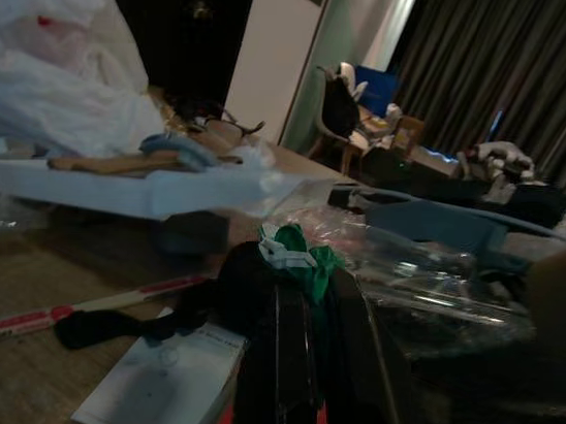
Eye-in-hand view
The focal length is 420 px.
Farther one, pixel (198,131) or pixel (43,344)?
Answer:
pixel (198,131)
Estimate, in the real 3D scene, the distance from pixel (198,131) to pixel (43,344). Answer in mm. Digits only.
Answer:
482
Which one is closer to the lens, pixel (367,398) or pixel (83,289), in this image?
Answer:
pixel (367,398)
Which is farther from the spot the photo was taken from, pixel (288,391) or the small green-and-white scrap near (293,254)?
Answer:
small green-and-white scrap near (293,254)
